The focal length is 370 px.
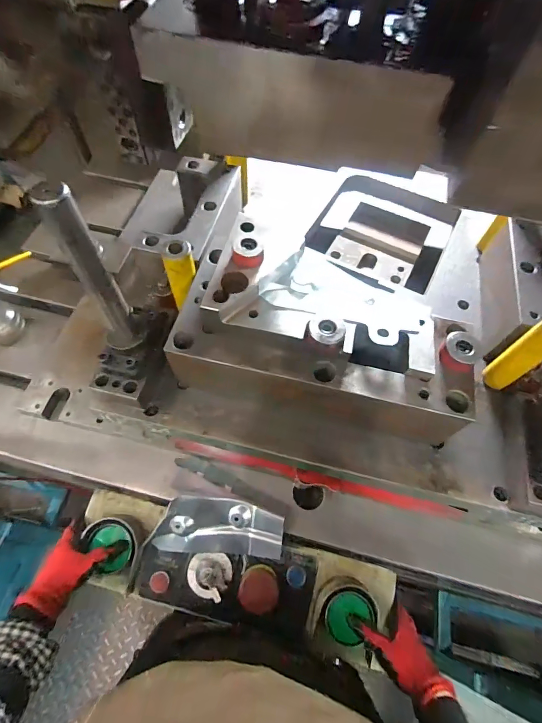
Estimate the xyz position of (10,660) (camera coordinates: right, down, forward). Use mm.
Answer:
(-274, 314, 388)

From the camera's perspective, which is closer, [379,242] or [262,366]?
[262,366]

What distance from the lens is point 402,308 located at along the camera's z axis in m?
0.495

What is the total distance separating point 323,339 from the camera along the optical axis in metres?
0.431

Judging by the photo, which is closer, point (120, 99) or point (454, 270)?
point (120, 99)

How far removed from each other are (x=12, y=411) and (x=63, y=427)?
0.336 feet

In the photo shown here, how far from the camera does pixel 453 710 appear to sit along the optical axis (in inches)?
16.47

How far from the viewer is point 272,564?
561 mm

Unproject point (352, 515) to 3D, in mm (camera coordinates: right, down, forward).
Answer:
(129, 245, 587)

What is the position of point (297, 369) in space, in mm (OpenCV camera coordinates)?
(33, 9, 457)

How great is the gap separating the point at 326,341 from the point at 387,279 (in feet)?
1.209

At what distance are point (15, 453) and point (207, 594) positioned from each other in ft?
1.304

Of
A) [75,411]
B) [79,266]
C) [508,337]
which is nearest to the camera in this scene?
[79,266]

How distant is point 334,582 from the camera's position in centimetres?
56.1

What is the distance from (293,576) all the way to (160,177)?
0.901 metres

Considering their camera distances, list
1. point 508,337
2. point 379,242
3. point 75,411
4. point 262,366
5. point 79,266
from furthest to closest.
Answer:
point 379,242 > point 75,411 > point 508,337 > point 262,366 > point 79,266

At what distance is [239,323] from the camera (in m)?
0.448

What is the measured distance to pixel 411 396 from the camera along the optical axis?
1.430 ft

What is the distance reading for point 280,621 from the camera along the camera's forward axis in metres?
0.530

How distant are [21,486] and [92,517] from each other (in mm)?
438

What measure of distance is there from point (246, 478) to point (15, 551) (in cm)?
63.8

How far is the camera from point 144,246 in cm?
54.6

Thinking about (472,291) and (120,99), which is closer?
(120,99)
